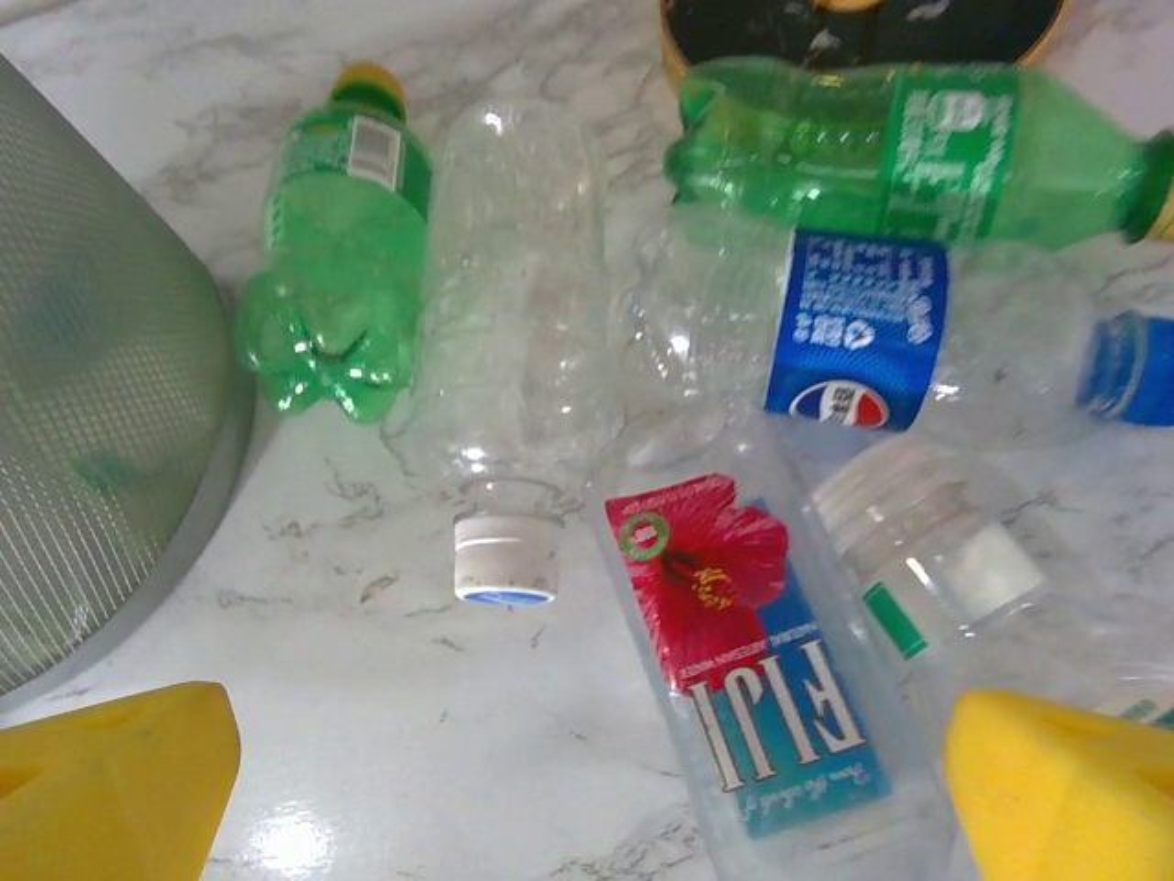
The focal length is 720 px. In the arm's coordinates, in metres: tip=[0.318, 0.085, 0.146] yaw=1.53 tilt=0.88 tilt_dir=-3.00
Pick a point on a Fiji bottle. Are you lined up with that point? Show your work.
Fiji bottle: at (753, 680)
Going straight down, the gripper lands at: (687, 754)
Offset right in the picture ~ 0.020 m
Offset up in the picture ~ 0.014 m
Picture right, in the arm's axes = (cos(yaw), sin(yaw)) = (cos(1.53), sin(1.53)) = (0.041, 0.999)
Picture up, in the arm's axes = (-sin(yaw), cos(yaw)) = (-0.999, 0.041)
Move = offset right * picture right + offset up * picture up = 0.020 * (0.041, 0.999) + 0.014 * (-0.999, 0.041) = (-0.013, 0.021) m
Target = tip + move = (0.318, 0.085) + (-0.013, 0.021) = (0.305, 0.106) m
Length of the move = sqrt((-0.013)**2 + 0.021**2) = 0.025 m
Lined up (within 0.02 m)? 0.025 >= 0.02, so no
